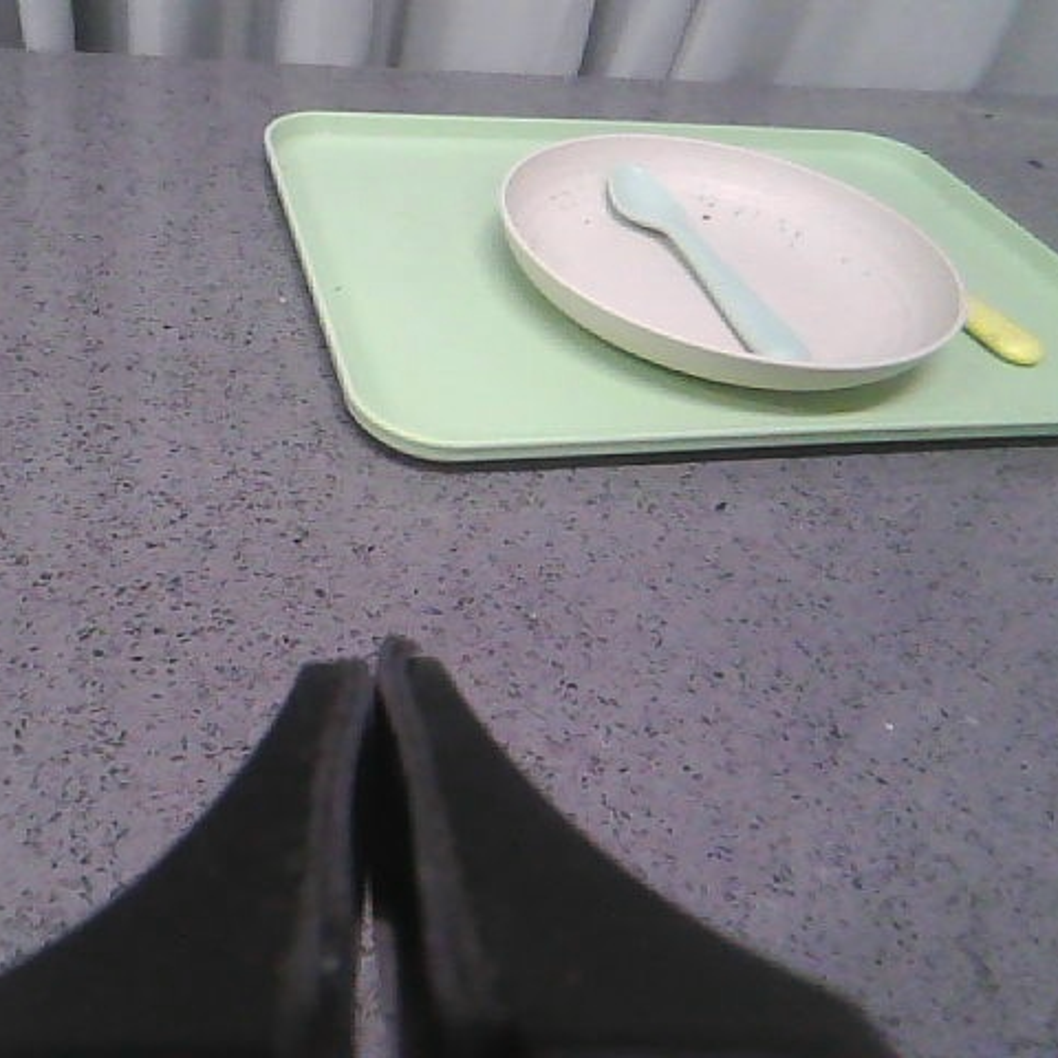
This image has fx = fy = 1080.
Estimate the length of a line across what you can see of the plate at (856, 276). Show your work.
Real size ≈ 19.2 cm
Edges: (504, 219), (964, 311)
Size in pixels = √((964 - 504)² + (311 - 219)²) = 469 px
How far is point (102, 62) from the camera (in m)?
0.60
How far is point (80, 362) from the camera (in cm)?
39.1
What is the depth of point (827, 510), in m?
0.38
